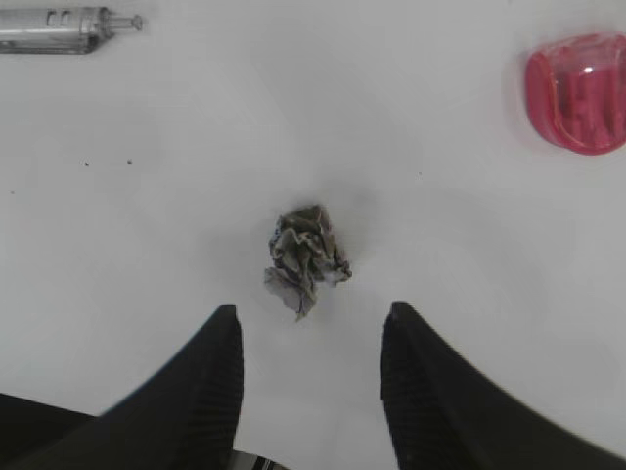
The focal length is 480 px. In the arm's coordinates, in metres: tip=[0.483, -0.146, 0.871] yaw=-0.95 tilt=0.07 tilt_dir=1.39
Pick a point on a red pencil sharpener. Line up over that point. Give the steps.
Red pencil sharpener: pixel (577, 73)
Going straight down, the gripper lands at: (315, 221)
Error right in the image ≈ 0.086 m
Error up in the image ≈ 0.054 m
Image right, in the arm's axes = (cos(yaw), sin(yaw)) = (cos(-0.95), sin(-0.95)) = (0.582, -0.813)
Image up, in the arm's axes = (-sin(yaw), cos(yaw)) = (0.813, 0.582)
Move = error right × image right + error up × image up = 0.086 × (0.582, -0.813) + 0.054 × (0.813, 0.582) = (0.094, -0.038) m
Goal = tip + move = (0.483, -0.146) + (0.094, -0.038) = (0.577, -0.184) m
Length of the move = √(0.094² + (-0.038)²) = 0.101 m
Lined up before moving (within 0.02 m)? 0.101 ≥ 0.02, so no
